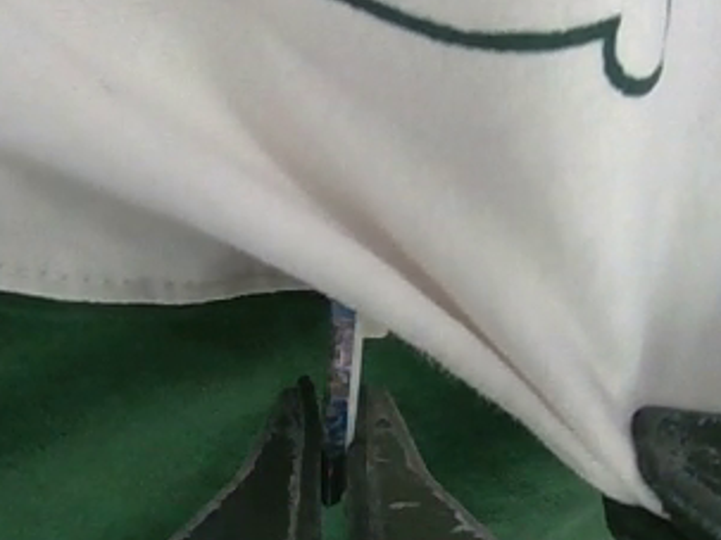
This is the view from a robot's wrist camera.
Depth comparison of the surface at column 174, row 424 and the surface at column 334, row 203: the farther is the surface at column 174, row 424.
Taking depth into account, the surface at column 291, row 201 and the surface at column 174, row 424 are 5 cm apart.
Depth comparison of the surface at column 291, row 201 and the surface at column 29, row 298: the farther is the surface at column 29, row 298.
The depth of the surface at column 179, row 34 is 12 cm.
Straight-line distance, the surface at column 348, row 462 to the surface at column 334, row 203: 3 cm.
